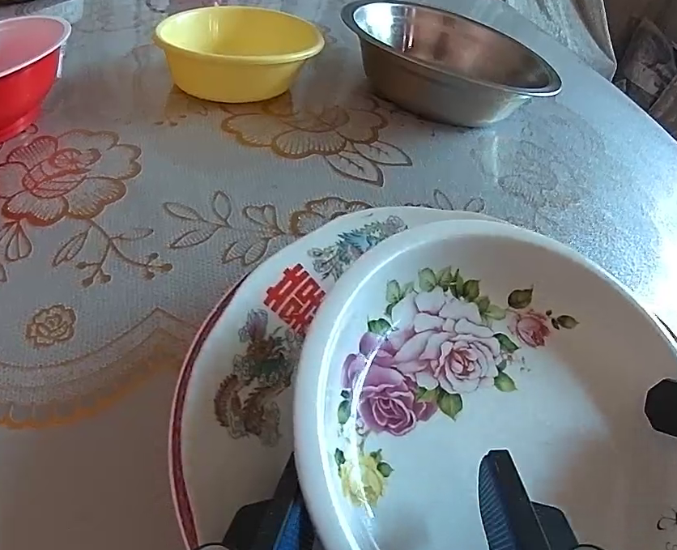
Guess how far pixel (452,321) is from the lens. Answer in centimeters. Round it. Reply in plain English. I'd estimate 16cm.
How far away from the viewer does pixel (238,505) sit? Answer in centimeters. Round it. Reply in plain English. Roughly 11cm from the viewpoint.
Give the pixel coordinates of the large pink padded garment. I can't answer that: there isn't a large pink padded garment in the photo.
